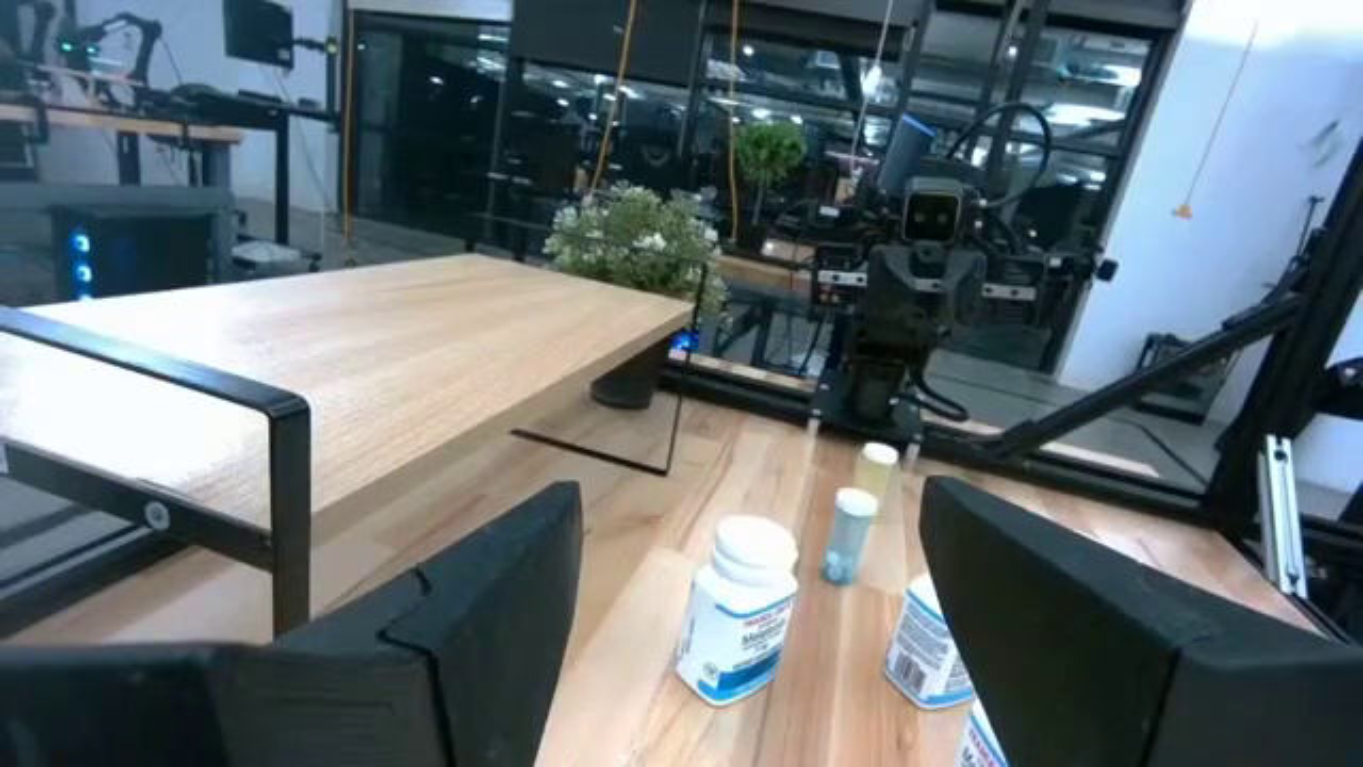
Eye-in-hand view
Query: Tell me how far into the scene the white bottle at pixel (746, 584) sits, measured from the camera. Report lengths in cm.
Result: The camera is 32.5 cm from the white bottle at pixel (746, 584).
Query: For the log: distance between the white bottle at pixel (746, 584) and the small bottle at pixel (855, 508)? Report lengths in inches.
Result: Just about 5.8 in.
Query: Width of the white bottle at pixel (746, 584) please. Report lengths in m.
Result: I'd say 0.049 m.
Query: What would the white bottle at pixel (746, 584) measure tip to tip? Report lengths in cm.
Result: Maybe 9.3 cm.
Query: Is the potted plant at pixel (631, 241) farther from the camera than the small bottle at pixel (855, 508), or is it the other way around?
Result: I'd go with the potted plant.
